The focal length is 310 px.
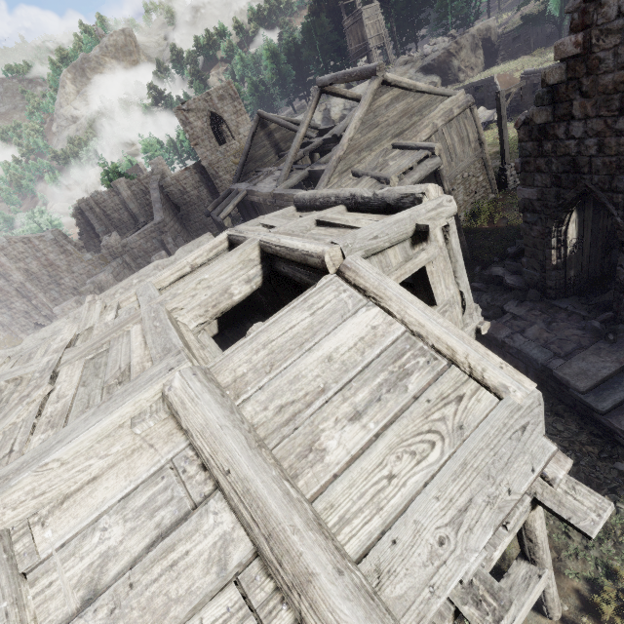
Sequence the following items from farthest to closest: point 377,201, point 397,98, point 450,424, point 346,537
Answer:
point 397,98
point 377,201
point 450,424
point 346,537

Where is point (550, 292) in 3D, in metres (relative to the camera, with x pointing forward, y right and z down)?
(10.45, 7.98, -0.64)

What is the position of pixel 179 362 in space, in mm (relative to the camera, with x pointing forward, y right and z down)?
(3420, -1448, 550)

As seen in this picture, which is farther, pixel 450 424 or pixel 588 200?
pixel 588 200

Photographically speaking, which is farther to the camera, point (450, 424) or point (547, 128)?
point (547, 128)

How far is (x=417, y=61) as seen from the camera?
3372 centimetres

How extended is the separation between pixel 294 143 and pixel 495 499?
1709 centimetres

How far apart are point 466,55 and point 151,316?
136 feet

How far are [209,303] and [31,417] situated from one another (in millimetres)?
2883

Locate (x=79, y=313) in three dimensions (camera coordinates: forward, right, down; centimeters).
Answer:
(842, -628, 4)

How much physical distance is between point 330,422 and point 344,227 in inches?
144

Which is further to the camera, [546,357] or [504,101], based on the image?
[504,101]

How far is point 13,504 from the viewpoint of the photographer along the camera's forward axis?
282 centimetres

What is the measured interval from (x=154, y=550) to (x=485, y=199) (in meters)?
19.5

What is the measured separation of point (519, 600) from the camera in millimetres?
5004

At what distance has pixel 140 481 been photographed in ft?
9.80

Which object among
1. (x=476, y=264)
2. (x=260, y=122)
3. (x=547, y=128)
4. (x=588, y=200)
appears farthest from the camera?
(x=260, y=122)

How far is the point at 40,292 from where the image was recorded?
29891mm

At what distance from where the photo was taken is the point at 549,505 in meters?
3.66

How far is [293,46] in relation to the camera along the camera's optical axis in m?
57.6

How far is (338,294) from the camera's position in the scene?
3.92m

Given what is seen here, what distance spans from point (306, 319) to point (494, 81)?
32300 mm

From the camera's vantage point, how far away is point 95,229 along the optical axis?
3666 centimetres
